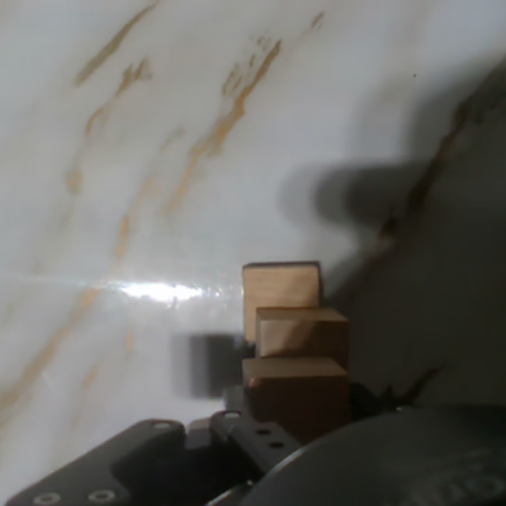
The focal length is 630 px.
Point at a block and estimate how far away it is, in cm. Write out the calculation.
Location: (281, 286)
Edges: (243, 302), (318, 302)
Size in pixels = 318 - 243 = 75 px
Physical size ≈ 2.9 cm
Distance from the camera = focal length × physical size / size in pixels = 630 × 2.9 / 75 = 24.4 cm
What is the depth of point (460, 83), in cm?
27.5
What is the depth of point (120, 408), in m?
0.29
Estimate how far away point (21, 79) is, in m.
0.29
